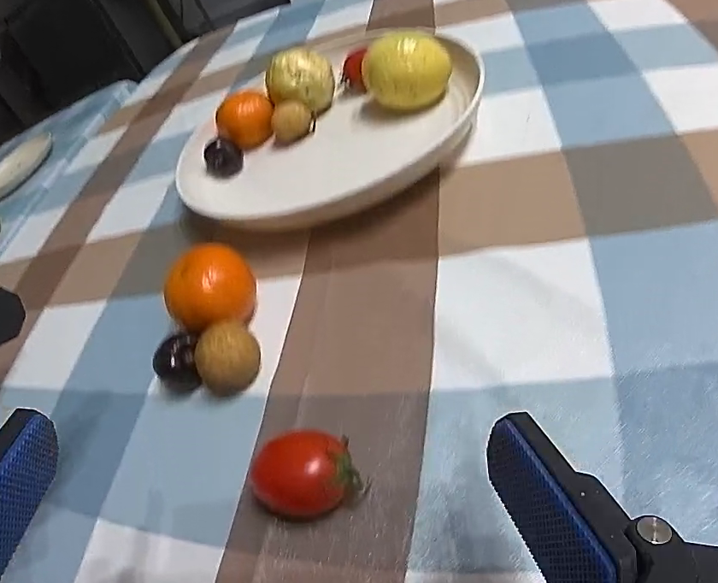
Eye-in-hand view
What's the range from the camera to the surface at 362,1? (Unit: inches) Somewhere near 20.3 in.
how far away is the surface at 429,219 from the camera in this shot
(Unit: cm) Maybe 25.0 cm.
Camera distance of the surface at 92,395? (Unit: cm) The surface at 92,395 sits about 24.5 cm away.
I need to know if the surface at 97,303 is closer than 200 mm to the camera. No
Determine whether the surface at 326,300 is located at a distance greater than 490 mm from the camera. No
